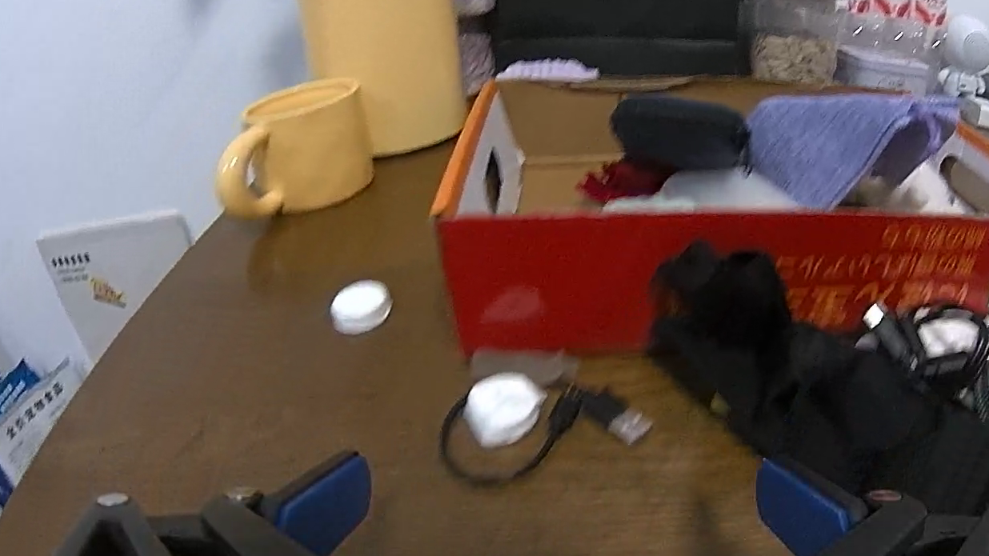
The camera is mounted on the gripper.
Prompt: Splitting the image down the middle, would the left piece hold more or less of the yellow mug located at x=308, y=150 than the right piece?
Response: More.

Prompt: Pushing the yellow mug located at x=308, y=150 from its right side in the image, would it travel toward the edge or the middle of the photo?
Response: The edge.

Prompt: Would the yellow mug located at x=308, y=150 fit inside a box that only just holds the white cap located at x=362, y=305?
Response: No.

